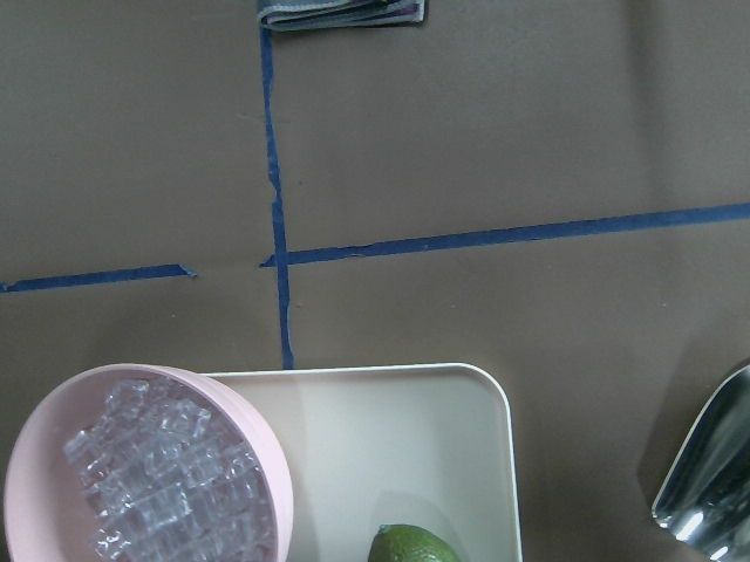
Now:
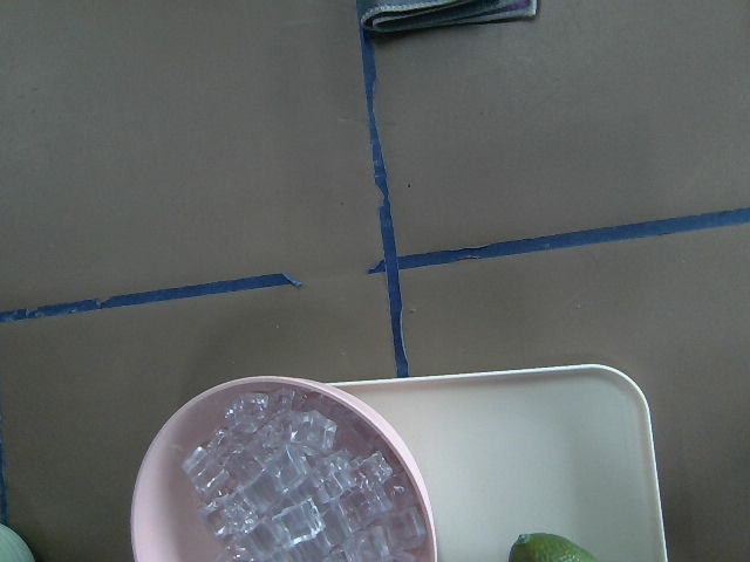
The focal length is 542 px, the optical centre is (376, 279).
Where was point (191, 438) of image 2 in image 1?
[73, 421]
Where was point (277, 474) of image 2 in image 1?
[149, 459]
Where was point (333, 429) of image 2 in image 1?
[207, 417]
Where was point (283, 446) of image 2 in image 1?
[156, 432]
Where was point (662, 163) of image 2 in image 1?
[534, 171]
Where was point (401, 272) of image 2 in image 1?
[290, 267]
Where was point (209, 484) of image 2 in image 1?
[89, 466]
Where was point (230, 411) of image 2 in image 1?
[110, 397]
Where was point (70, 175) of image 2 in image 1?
out of view
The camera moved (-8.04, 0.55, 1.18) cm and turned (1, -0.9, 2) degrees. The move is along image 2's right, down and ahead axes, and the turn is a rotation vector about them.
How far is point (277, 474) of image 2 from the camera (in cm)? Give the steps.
Same point in image 1: (149, 459)
Lens distortion: small
Corrected for the turn = (149, 459) rotated by (-1, 0.9, -2) degrees = (164, 476)
Disparity in x = 164 − 277 = -113 px
Pixels from centre = 164 − 376 = -212 px
Depth = (focal length × move right − pixels from centre × move ahead) ÷ disparity = (542 × (-8.04) − (-212) × 1.18) ÷ (-113) = (-4357.68 − (-250.16)) ÷ (-113) = -4107.52 ÷ (-113) = 36.3 cm
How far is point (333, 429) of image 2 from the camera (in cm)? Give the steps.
Same point in image 1: (207, 417)
Lens distortion: small
Corrected for the turn = (207, 417) rotated by (-1, 0.9, -2) degrees = (221, 432)
Disparity in x = 221 − 333 = -112 px
Pixels from centre = 221 − 376 = -155 px
Depth = (focal length × move right − pixels from centre × move ahead) ÷ disparity = (542 × (-8.04) − (-155) × 1.18) ÷ (-112) = (-4357.68 − (-182.9)) ÷ (-112) = -4174.78 ÷ (-112) = 37.3 cm
